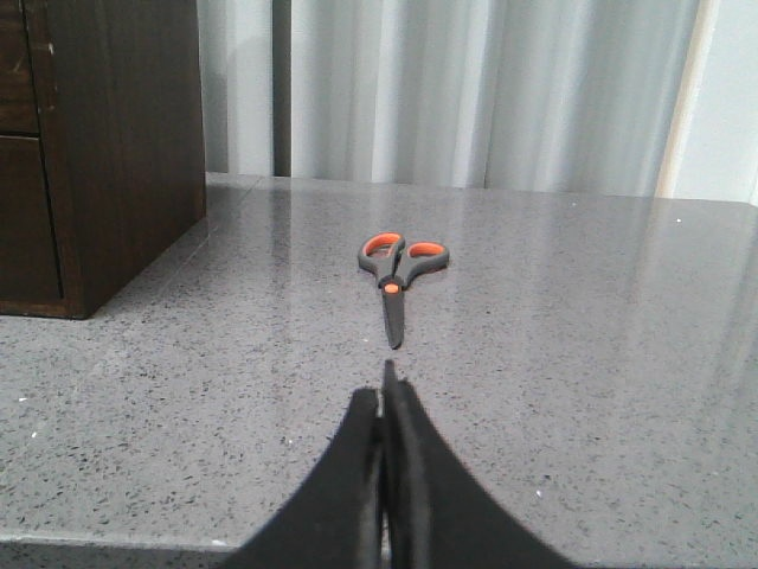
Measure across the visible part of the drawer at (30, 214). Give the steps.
True size ≈ 10.1 cm
Opposite edges: (30, 139), (30, 300)
Apparent size = 300 − 139 = 161 px
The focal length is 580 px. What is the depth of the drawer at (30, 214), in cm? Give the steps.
Depth = focal length × true size / apparent size = 580 × 10.1 / 161 = 36.4 cm
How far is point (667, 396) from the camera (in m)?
0.330
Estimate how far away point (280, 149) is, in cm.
78.0
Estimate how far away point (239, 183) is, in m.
0.748
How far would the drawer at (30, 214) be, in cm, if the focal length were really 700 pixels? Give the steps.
Depth = focal length × true size / apparent size = 700 × 10.1 / 161 = 43.9 cm
